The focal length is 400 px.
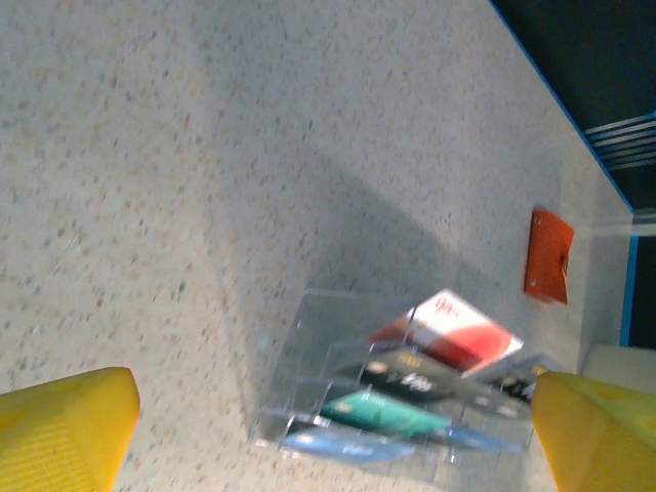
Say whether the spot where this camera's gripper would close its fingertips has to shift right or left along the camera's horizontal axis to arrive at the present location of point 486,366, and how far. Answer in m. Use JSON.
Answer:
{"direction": "right", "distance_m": 0.098}

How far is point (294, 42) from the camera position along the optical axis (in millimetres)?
276

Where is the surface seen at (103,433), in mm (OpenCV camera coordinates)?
(-46, 39, 81)

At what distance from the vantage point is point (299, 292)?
27.2cm

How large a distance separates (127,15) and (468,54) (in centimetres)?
33.0

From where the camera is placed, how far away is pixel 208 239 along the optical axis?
0.770ft

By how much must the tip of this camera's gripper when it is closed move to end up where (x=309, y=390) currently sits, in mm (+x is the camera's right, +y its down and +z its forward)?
(-14, 65, 180)

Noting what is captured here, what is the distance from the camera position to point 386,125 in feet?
1.082

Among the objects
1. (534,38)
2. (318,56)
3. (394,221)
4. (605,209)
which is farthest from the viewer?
(605,209)

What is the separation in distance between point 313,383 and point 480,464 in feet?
0.788

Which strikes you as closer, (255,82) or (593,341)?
(255,82)

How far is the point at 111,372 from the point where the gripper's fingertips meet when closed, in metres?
0.049

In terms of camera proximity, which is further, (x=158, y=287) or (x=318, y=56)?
(x=318, y=56)

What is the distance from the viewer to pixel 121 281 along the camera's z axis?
205mm

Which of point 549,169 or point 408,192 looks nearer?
point 408,192

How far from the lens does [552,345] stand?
0.507 m

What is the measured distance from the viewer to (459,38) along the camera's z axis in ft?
1.312

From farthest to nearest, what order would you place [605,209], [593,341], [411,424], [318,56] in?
[605,209], [593,341], [318,56], [411,424]

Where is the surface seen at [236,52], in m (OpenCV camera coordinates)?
(-0.058, -0.121, 0.249)

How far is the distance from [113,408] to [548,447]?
0.312ft

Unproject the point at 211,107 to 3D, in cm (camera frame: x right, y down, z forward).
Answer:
(-7.0, -8.3, 23.8)

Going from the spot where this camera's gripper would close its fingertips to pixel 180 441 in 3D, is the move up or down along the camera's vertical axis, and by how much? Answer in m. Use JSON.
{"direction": "down", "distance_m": 0.075}

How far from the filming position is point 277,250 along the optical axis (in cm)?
26.3

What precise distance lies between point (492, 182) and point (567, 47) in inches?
8.73

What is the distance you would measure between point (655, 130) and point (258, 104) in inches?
24.17

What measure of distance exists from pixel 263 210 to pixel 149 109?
0.087m

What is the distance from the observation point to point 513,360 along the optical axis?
0.443 m
